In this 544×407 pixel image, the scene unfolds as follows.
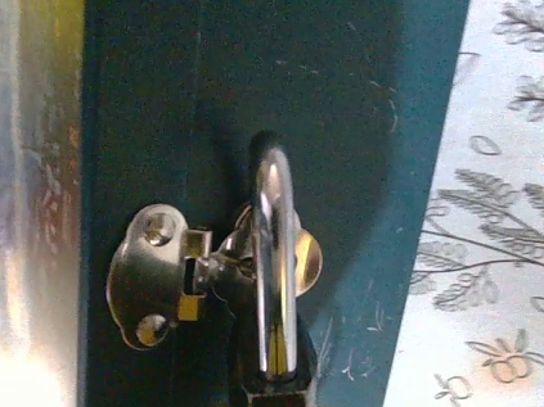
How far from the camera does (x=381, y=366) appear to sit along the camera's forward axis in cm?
13.0

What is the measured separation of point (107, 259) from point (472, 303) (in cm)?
8.3

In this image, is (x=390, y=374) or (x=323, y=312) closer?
(x=323, y=312)

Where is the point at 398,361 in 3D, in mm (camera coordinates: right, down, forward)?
(34, 43, 132)

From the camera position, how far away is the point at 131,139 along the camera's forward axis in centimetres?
7.9

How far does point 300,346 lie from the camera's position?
0.255 feet

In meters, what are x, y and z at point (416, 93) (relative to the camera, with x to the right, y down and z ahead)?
(0.032, -0.024, 0.112)

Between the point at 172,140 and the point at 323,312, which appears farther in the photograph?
the point at 323,312

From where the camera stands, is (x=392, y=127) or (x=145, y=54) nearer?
(x=145, y=54)

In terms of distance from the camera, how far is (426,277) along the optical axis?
12.6cm

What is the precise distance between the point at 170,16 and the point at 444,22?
0.208ft

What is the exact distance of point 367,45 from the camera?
0.102 meters

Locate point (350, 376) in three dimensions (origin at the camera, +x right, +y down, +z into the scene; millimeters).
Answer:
(20, 44, 124)

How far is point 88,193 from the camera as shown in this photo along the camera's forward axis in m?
0.079

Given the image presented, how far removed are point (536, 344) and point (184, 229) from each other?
79 mm

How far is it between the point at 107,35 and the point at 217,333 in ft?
0.176

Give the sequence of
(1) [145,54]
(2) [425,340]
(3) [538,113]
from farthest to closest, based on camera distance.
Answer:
(2) [425,340] → (3) [538,113] → (1) [145,54]

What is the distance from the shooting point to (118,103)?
0.078 metres

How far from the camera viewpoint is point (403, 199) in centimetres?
11.8

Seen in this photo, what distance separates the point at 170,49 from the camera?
0.261ft

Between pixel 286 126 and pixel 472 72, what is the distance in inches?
1.96

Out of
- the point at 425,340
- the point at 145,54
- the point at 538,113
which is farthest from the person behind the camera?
the point at 425,340

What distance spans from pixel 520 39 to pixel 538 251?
0.146ft
